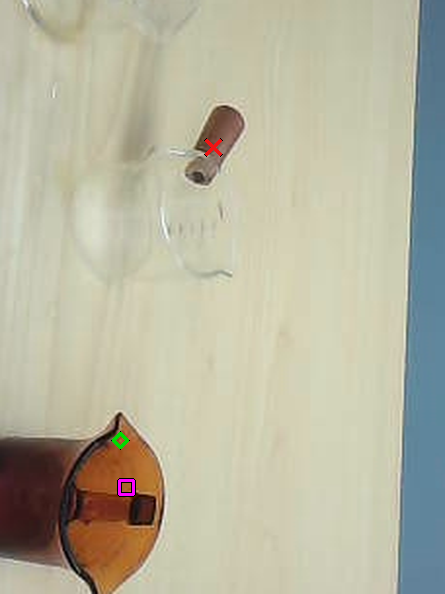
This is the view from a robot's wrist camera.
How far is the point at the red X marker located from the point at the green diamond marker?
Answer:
160 millimeters
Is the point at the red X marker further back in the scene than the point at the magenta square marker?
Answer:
yes
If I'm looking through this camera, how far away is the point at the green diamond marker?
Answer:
363 millimeters
